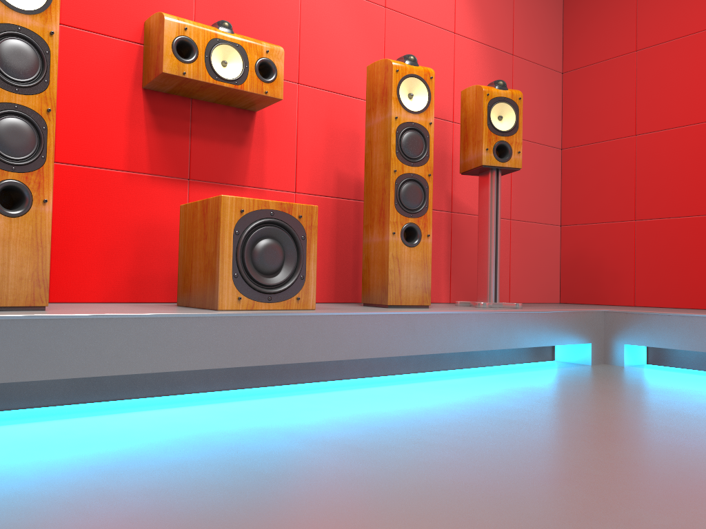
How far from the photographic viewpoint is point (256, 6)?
2662mm

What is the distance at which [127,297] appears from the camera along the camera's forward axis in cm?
232

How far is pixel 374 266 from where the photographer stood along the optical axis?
8.32ft

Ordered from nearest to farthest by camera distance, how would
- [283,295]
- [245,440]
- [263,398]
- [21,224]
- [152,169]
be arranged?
[245,440] < [21,224] < [263,398] < [283,295] < [152,169]

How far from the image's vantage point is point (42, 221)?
166cm

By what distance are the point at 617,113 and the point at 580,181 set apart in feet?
1.48

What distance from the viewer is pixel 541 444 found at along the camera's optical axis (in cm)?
133

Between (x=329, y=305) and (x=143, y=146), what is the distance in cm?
98

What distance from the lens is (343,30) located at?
2940 mm

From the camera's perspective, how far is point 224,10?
2573 mm

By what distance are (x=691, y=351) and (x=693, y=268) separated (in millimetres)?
762

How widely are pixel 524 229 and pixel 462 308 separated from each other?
1.32 m

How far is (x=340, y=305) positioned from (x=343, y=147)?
0.80 metres

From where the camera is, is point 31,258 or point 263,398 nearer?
point 31,258

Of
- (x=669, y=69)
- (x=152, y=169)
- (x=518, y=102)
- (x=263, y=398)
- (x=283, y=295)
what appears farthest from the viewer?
(x=669, y=69)

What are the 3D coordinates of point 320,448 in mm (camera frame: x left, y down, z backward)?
(67, 380, -1260)

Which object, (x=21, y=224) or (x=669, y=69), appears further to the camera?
(x=669, y=69)

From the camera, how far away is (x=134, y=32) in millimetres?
2347

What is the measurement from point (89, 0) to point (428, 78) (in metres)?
1.33

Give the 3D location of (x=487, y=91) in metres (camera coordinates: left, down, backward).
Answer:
(-0.61, -0.78, -2.77)

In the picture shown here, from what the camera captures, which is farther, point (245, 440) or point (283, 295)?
point (283, 295)

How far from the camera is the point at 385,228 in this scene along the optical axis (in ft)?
8.08

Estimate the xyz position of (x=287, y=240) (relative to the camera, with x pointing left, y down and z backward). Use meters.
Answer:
(0.22, -0.08, -2.04)
